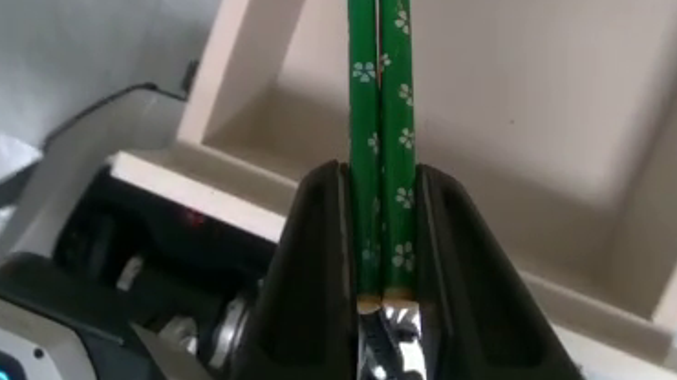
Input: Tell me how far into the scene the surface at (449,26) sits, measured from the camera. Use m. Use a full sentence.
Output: Seen from the camera, the surface at (449,26) lies at a depth of 0.476 m.
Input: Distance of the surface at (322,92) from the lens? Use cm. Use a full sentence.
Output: From the lens, the surface at (322,92) is about 50.9 cm away.
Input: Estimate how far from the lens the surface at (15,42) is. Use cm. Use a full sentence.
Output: Along the camera's viewing axis, the surface at (15,42) is 92.1 cm out.
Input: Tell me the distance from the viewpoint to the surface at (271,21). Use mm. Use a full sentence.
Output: The range from the camera to the surface at (271,21) is 440 mm.
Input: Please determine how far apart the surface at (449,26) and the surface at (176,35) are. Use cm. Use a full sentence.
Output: The estimated distance from the surface at (176,35) to the surface at (449,26) is 51.6 cm.
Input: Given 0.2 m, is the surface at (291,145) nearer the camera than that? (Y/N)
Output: N.
